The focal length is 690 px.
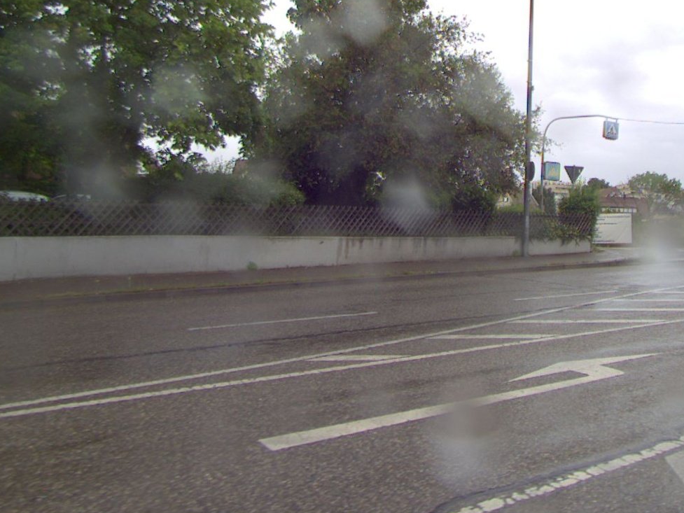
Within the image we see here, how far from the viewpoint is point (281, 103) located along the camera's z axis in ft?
71.7

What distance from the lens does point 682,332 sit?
8358mm

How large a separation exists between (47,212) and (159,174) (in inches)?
116

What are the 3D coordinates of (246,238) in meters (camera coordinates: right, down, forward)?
(-2.19, -0.42, 16.25)

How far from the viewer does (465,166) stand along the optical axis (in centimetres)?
2003

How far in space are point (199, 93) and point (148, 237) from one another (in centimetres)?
316

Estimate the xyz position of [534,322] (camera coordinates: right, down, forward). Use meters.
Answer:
(2.58, 0.85, 9.14)

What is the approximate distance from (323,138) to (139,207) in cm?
839

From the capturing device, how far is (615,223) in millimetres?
40666

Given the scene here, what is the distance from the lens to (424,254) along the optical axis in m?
19.3

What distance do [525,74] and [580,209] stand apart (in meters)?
5.18

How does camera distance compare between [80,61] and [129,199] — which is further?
[80,61]

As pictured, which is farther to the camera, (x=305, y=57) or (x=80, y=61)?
(x=305, y=57)

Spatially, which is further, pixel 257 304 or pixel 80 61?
pixel 80 61

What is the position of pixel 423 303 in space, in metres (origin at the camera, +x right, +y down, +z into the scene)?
(1.32, 0.72, 11.10)

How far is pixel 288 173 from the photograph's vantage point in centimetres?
2248

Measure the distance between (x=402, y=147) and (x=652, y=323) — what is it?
1077 centimetres

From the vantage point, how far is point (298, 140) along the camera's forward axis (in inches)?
858

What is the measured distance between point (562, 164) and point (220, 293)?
66.3ft

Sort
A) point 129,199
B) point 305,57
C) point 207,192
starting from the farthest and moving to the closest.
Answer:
point 305,57, point 207,192, point 129,199

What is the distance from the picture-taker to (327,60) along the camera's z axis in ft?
63.1

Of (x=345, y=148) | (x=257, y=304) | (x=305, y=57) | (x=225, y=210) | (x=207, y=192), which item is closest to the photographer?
(x=257, y=304)

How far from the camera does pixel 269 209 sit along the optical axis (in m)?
16.6
